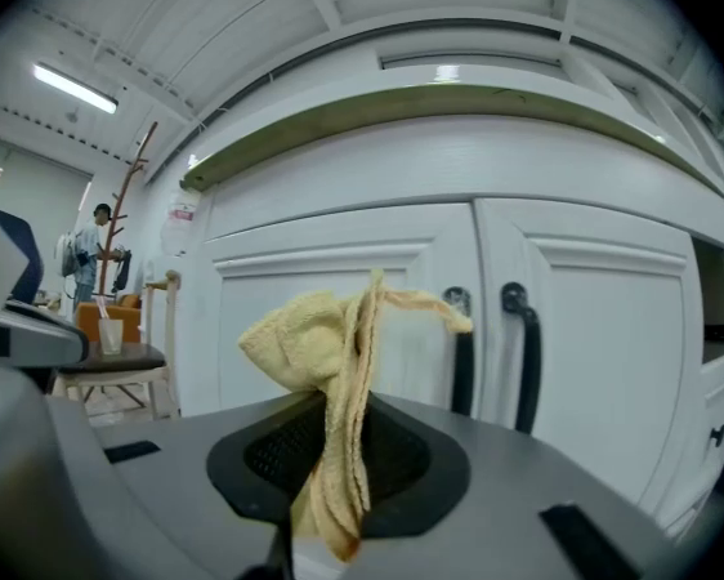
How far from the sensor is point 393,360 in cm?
12.7

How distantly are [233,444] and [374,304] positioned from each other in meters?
0.08

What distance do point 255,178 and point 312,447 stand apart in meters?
0.26

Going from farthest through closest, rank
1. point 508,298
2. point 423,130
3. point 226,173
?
point 226,173, point 423,130, point 508,298

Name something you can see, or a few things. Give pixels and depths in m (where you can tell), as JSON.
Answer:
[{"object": "cloth", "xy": [322, 357], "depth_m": 0.093}, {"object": "handles", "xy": [531, 357]}]

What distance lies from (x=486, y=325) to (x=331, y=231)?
12.9cm

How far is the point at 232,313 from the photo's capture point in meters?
0.17

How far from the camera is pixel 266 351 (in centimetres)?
9.5

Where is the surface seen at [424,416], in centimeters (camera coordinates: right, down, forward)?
(2.7, 5.3, 7.1)

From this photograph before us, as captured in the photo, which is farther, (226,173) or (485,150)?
(226,173)

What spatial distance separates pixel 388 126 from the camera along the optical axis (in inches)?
5.89

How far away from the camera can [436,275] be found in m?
0.13

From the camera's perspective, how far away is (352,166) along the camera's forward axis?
0.15 metres

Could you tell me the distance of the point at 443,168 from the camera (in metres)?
0.13

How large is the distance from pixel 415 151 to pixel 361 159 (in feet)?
0.15

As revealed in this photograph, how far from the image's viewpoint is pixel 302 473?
71 mm

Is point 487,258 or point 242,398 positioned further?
point 242,398

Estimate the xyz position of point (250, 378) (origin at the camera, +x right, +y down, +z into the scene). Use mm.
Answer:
(-105, 84, 158)
